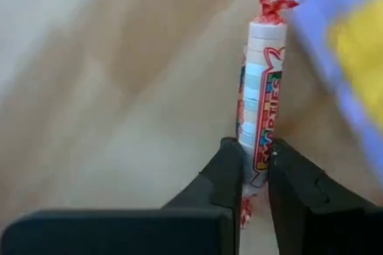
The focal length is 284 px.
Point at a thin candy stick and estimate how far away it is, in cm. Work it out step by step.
Location: (259, 90)
Edge pixels: (238, 96), (278, 104)
Apparent size = √((278 - 238)² + (104 - 96)²) = 41 px
Physical size ≈ 1.3 cm
Depth = focal length × physical size / apparent size = 284 × 1.3 / 41 = 9.0 cm
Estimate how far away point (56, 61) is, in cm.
10.9
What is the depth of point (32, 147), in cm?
12.1
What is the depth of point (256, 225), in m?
0.121
